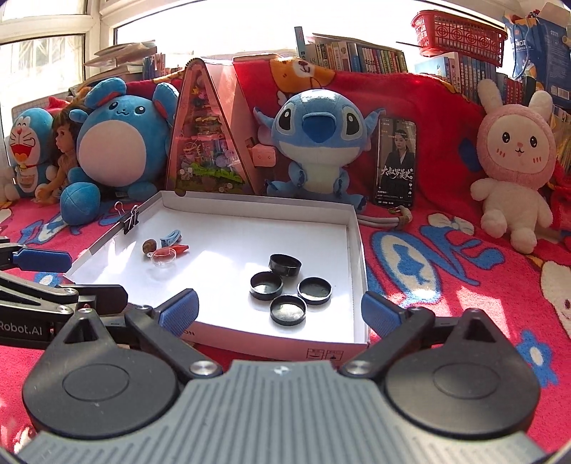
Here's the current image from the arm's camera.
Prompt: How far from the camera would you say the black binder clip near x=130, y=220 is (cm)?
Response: 32.1

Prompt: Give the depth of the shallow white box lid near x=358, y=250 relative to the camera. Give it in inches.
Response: 11.0

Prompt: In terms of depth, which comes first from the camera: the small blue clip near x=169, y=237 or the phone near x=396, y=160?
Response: small blue clip

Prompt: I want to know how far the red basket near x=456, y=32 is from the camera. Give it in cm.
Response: 33.7

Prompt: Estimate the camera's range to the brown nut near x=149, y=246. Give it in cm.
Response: 29.7

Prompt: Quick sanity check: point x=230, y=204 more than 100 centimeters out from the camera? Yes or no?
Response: no

